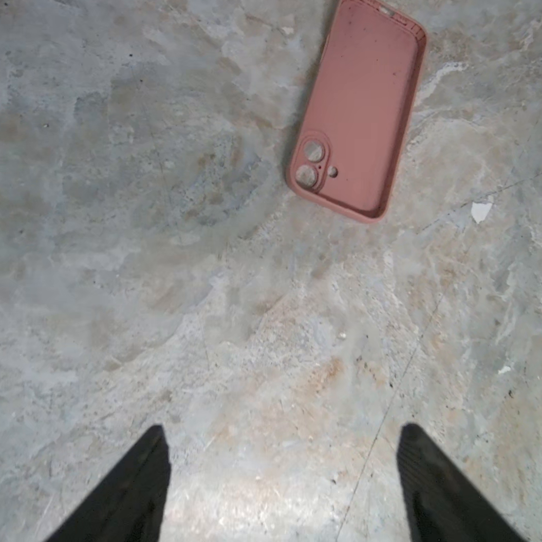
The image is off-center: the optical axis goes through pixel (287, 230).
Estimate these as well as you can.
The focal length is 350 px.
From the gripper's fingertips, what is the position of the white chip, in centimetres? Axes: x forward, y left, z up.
(17.3, -15.5, 7.4)

